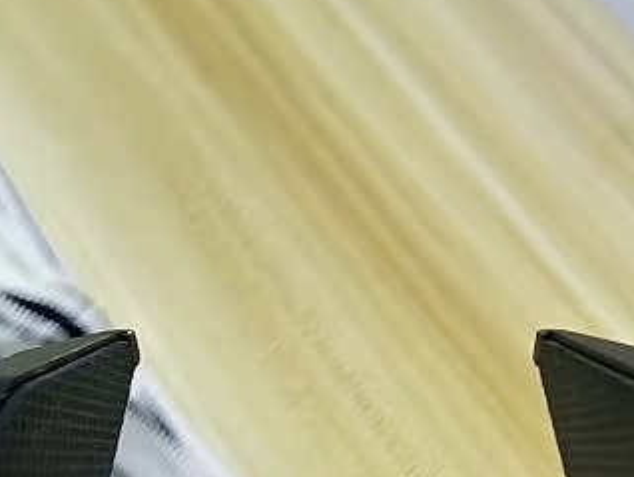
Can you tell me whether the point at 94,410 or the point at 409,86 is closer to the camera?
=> The point at 94,410
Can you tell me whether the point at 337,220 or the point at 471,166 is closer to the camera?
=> The point at 337,220
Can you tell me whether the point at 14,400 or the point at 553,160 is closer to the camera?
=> The point at 14,400
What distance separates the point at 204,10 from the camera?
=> 257 millimetres
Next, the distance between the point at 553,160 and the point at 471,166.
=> 89 millimetres
